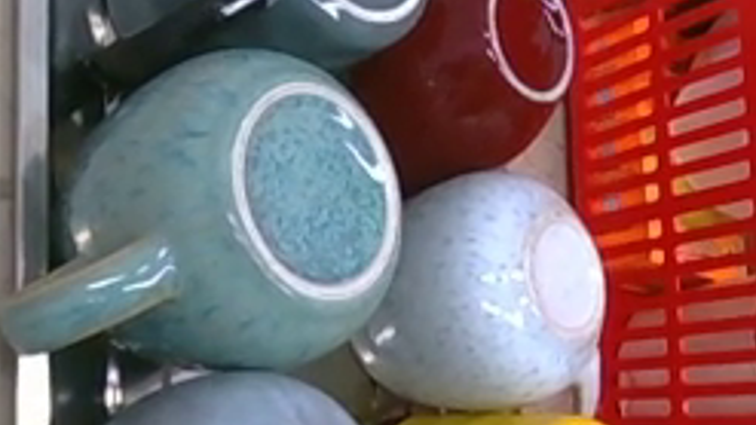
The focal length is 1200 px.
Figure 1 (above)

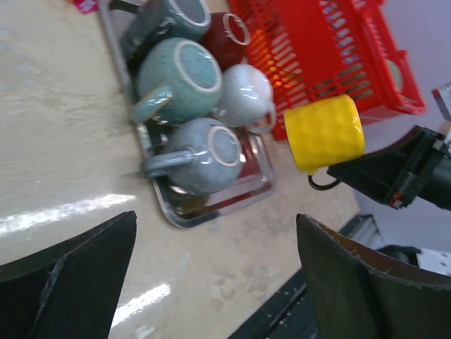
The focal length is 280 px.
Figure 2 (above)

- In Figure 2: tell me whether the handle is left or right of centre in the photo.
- Left.
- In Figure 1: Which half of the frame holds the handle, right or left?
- Left.
